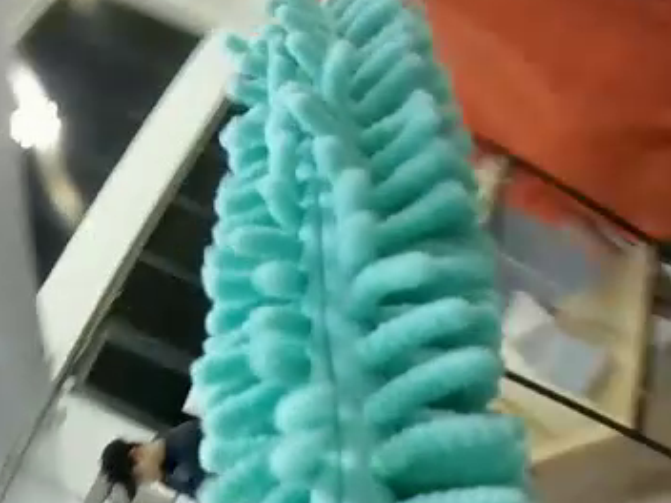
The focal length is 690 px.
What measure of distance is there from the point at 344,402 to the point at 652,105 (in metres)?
0.759

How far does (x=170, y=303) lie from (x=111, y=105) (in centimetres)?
200.0

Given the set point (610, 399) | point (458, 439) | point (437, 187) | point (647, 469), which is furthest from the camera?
point (647, 469)

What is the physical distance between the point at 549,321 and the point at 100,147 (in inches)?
242.69

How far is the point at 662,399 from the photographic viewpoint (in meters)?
0.719

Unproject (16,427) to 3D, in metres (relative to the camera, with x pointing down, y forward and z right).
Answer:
(1.330, 4.837, -2.451)

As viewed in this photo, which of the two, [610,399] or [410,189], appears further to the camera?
[610,399]

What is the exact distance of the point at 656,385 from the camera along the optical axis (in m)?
0.741

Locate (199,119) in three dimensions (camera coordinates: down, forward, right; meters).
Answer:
(-1.326, 6.709, -1.322)

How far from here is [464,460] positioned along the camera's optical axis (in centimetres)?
10.2

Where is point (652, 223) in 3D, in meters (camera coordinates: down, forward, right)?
(-0.043, 0.836, 0.409)

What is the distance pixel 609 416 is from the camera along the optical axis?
53.3cm

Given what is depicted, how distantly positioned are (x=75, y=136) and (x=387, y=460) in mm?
6614

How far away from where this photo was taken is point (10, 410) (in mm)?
4570

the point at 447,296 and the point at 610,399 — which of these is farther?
the point at 610,399

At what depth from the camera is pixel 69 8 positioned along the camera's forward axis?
6287 millimetres

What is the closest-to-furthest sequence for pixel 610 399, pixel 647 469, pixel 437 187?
pixel 437 187
pixel 610 399
pixel 647 469

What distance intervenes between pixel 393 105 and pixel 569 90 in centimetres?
69.0

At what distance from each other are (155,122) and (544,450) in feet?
21.084

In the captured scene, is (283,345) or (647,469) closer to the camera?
(283,345)

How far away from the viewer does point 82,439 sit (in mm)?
5682

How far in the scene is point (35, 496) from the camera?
5.252 m

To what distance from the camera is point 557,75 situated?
2.475 feet
